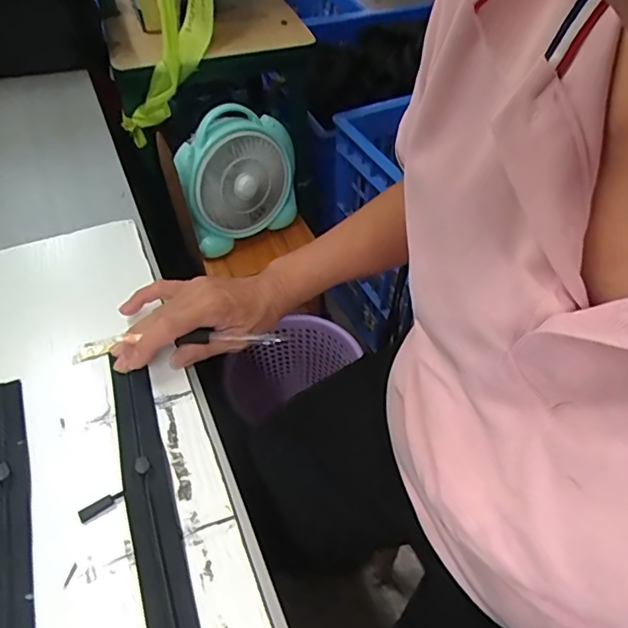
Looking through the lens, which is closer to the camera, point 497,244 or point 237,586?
point 497,244

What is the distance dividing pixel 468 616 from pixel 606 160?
403 mm

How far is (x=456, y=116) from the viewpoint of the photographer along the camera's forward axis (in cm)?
26.9

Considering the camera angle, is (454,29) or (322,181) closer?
(454,29)

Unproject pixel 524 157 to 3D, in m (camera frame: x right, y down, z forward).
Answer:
(0.082, -0.060, 0.206)

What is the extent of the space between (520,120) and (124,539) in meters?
0.347

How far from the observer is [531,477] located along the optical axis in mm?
273

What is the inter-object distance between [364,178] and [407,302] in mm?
254

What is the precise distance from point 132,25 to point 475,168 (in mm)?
922

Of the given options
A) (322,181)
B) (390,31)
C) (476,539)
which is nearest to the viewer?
(476,539)

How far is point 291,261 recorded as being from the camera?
0.504 metres

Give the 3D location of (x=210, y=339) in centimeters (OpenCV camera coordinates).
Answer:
(-8.7, 2.1, 44.9)

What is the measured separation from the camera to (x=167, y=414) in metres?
0.428

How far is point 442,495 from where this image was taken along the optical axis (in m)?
0.330

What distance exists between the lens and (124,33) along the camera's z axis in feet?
3.035

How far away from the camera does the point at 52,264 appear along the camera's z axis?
585mm

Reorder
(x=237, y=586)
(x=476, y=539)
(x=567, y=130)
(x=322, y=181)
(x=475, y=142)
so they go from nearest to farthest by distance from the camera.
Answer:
(x=567, y=130), (x=475, y=142), (x=476, y=539), (x=237, y=586), (x=322, y=181)

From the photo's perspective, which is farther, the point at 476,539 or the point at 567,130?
the point at 476,539

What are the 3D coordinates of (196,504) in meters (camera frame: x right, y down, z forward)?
(-0.084, 0.136, 0.380)

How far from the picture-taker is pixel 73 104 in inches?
35.02

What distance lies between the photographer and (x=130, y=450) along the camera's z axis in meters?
0.399

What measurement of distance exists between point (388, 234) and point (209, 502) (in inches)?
11.15

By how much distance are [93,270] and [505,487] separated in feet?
1.680
